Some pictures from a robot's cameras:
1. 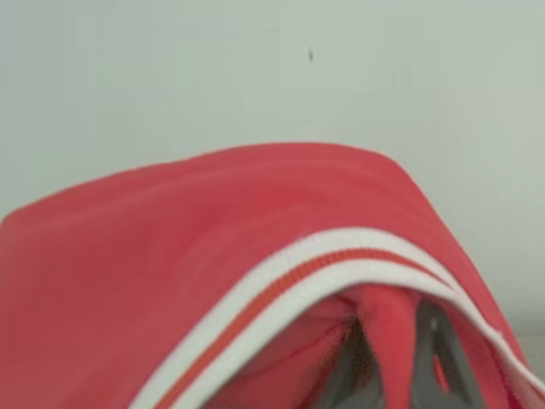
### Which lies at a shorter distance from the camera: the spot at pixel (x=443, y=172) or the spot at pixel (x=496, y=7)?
the spot at pixel (x=496, y=7)

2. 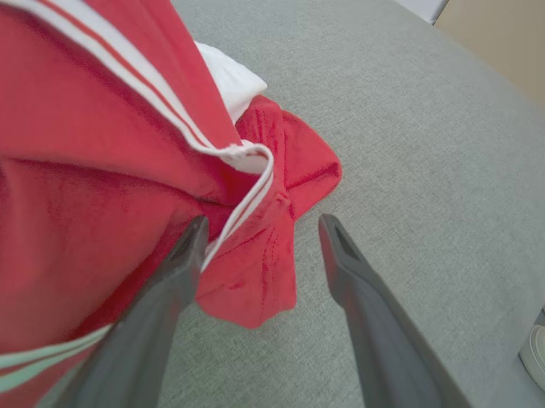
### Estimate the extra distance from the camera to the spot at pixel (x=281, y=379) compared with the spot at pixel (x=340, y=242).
~4.1 cm

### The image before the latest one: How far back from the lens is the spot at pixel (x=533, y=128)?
~57.7 cm

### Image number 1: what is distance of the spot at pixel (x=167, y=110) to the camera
~51.7 cm

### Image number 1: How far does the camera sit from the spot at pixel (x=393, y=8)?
~50.1 cm

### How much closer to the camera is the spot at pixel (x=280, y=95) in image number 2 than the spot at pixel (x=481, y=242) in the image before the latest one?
42.1 cm

